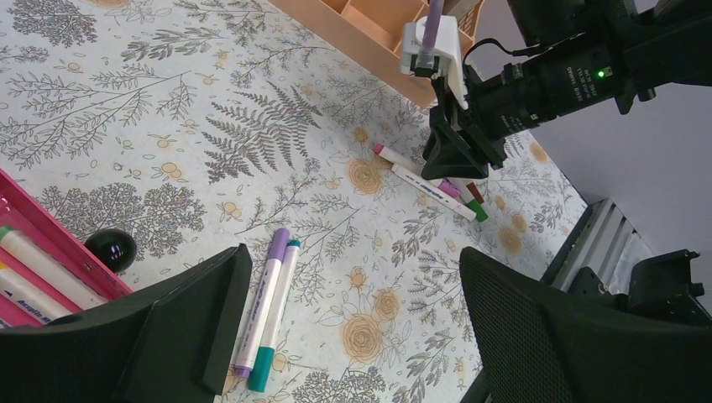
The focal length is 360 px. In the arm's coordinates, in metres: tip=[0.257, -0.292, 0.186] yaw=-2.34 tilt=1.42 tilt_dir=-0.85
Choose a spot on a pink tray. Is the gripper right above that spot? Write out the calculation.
Pink tray: pixel (23, 214)
Going straight down, the gripper lands at: (255, 325)
Offset right in the image ≈ -0.161 m
Offset up in the image ≈ 0.053 m
Image right, in the arm's axes = (cos(yaw), sin(yaw)) = (cos(-2.34), sin(-2.34)) = (-0.696, -0.718)
Image up, in the arm's axes = (-sin(yaw), cos(yaw)) = (0.718, -0.696)
Move = offset right × image right + offset up × image up = -0.161 × (-0.696, -0.718) + 0.053 × (0.718, -0.696) = (0.150, 0.079) m
Target = tip + move = (0.257, -0.292) + (0.150, 0.079) = (0.407, -0.213) m
Length of the move = √(0.150² + 0.079²) = 0.170 m
Lined up (within 0.02 m)? 0.170 ≥ 0.02, so no
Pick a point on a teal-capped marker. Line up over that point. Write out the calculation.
Teal-capped marker: pixel (268, 343)
Going straight down, the gripper lands at: (255, 325)
Offset right in the image ≈ 0.012 m
Offset up in the image ≈ -0.012 m
Image right, in the arm's axes = (cos(yaw), sin(yaw)) = (cos(-2.34), sin(-2.34)) = (-0.696, -0.718)
Image up, in the arm's axes = (-sin(yaw), cos(yaw)) = (0.718, -0.696)
Move = offset right × image right + offset up × image up = 0.012 × (-0.696, -0.718) + (-0.012) × (0.718, -0.696) = (-0.017, 0.000) m
Target = tip + move = (0.257, -0.292) + (-0.017, 0.000) = (0.240, -0.292) m
Length of the move = √((-0.017)² + 0.000²) = 0.017 m
Already lined up (within 0.02 m)? 0.017 < 0.02, so yes
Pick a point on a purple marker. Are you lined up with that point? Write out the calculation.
Purple marker: pixel (275, 256)
Going straight down, the gripper lands at: (255, 325)
Offset right in the image ≈ 0.009 m
Offset up in the image ≈ 0.059 m
Image right, in the arm's axes = (cos(yaw), sin(yaw)) = (cos(-2.34), sin(-2.34)) = (-0.696, -0.718)
Image up, in the arm's axes = (-sin(yaw), cos(yaw)) = (0.718, -0.696)
Move = offset right × image right + offset up × image up = 0.009 × (-0.696, -0.718) + 0.059 × (0.718, -0.696) = (0.036, -0.048) m
Target = tip + move = (0.257, -0.292) + (0.036, -0.048) = (0.293, -0.340) m
Length of the move = √(0.036² + (-0.048)²) = 0.060 m
Lined up (within 0.02 m)? 0.060 ≥ 0.02, so no
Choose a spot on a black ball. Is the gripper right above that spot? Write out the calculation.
Black ball: pixel (110, 243)
Going straight down, the gripper lands at: (255, 325)
Offset right in the image ≈ -0.106 m
Offset up in the image ≈ 0.036 m
Image right, in the arm's axes = (cos(yaw), sin(yaw)) = (cos(-2.34), sin(-2.34)) = (-0.696, -0.718)
Image up, in the arm's axes = (-sin(yaw), cos(yaw)) = (0.718, -0.696)
Move = offset right × image right + offset up × image up = -0.106 × (-0.696, -0.718) + 0.036 × (0.718, -0.696) = (0.100, 0.051) m
Target = tip + move = (0.257, -0.292) + (0.100, 0.051) = (0.357, -0.241) m
Length of the move = √(0.100² + 0.051²) = 0.112 m
Lined up (within 0.02 m)? 0.112 ≥ 0.02, so no
